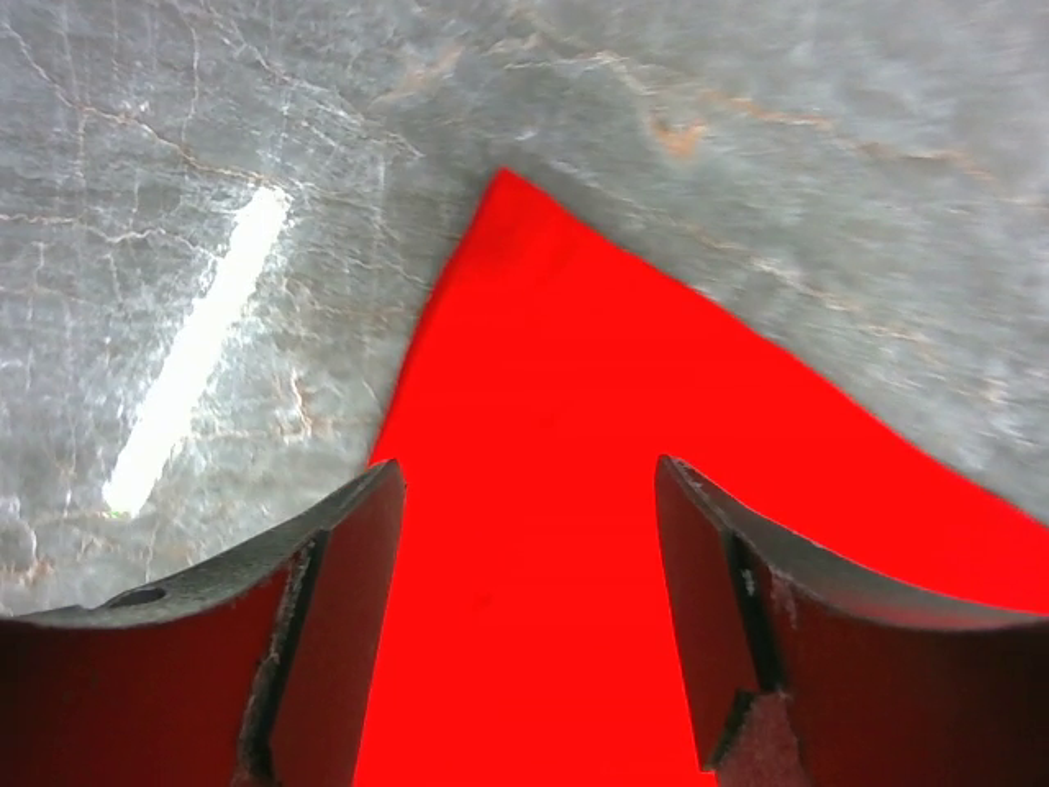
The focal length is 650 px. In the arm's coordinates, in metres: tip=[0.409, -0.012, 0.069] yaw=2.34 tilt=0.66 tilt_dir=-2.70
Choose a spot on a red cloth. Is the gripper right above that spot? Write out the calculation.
Red cloth: at (566, 364)
Going straight down, the gripper lands at: (483, 407)
Offset right in the picture ≈ 0.027 m
Offset up in the picture ≈ 0.012 m
Picture right, in the arm's axes = (cos(yaw), sin(yaw)) = (cos(2.34), sin(2.34)) = (-0.696, 0.718)
Picture up, in the arm's axes = (-sin(yaw), cos(yaw)) = (-0.718, -0.696)
Move = offset right × picture right + offset up × picture up = 0.027 × (-0.696, 0.718) + 0.012 × (-0.718, -0.696) = (-0.027, 0.011) m
Target = tip + move = (0.409, -0.012) + (-0.027, 0.011) = (0.382, -0.001) m
Length of the move = √((-0.027)² + 0.011²) = 0.029 m
Lined up (within 0.02 m)? 0.029 ≥ 0.02, so no
